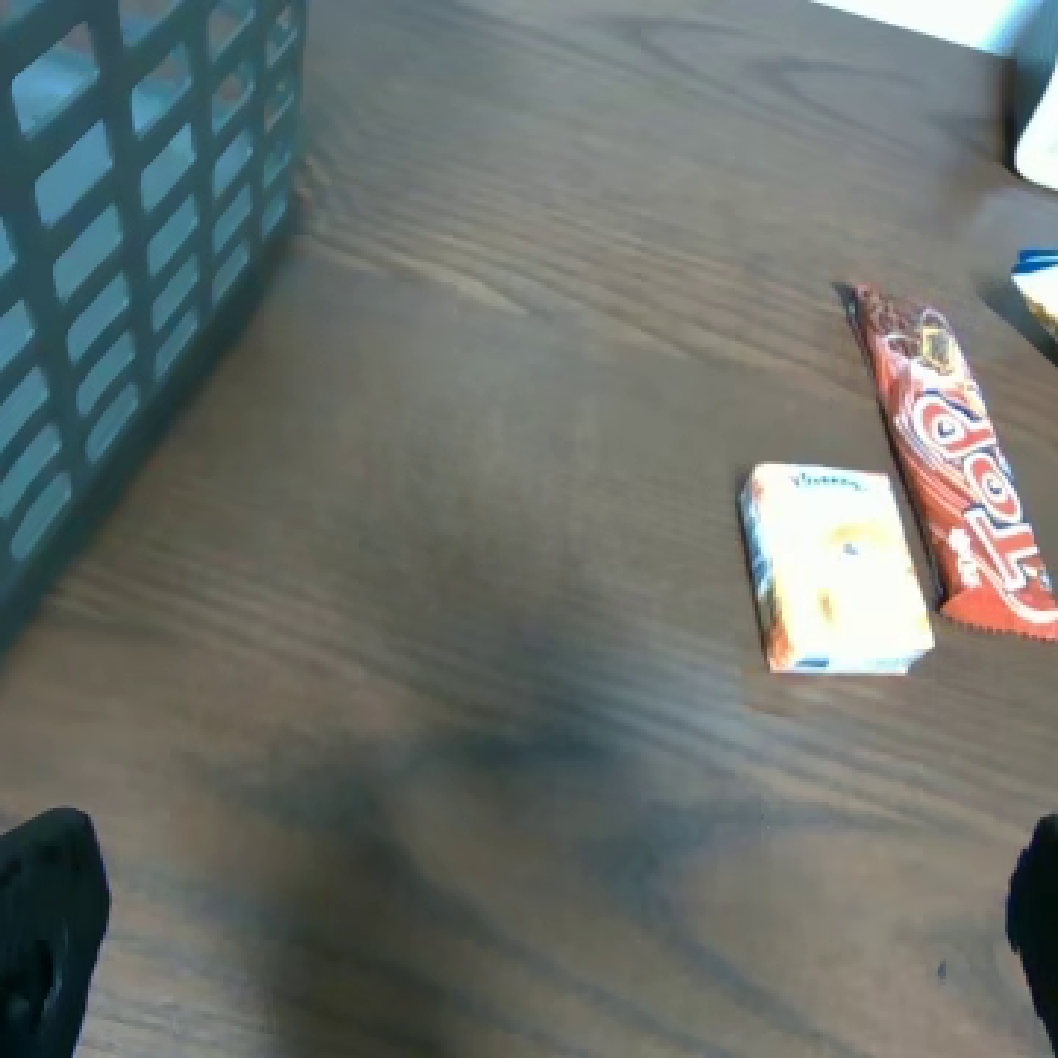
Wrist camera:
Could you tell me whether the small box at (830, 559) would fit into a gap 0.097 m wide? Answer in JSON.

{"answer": true}

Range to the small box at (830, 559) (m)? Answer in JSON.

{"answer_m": 0.334}

